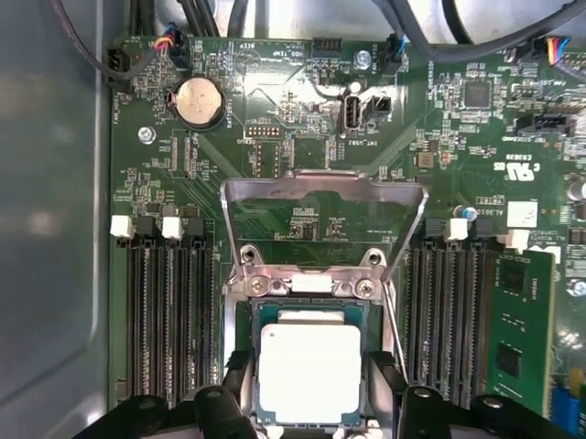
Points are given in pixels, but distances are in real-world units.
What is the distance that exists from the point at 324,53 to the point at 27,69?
0.110 metres

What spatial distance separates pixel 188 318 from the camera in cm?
16.1

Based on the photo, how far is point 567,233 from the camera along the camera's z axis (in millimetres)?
162

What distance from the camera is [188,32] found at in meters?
0.174

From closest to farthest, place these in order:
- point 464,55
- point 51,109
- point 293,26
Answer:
1. point 51,109
2. point 464,55
3. point 293,26

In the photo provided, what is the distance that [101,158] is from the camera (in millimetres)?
156

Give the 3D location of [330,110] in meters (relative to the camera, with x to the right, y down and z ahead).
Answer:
(0.017, -0.050, 0.161)

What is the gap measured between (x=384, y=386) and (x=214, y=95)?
132mm

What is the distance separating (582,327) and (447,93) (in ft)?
0.403

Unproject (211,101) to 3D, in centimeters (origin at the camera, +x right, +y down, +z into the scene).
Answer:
(-3.4, -5.2, 15.5)

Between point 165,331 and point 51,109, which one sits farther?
point 165,331

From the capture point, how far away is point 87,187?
0.148m

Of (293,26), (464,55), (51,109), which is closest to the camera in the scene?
(51,109)

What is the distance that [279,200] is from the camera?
0.161 m

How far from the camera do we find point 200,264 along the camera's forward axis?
160mm

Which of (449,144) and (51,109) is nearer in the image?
(51,109)

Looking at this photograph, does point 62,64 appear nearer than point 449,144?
Yes

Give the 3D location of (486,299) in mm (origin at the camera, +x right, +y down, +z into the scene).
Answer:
(85, 33, 157)

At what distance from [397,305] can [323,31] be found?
13.3cm

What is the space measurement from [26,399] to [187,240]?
7.6cm

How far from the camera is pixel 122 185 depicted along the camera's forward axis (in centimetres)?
16.1

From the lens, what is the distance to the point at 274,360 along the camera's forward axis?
153 millimetres
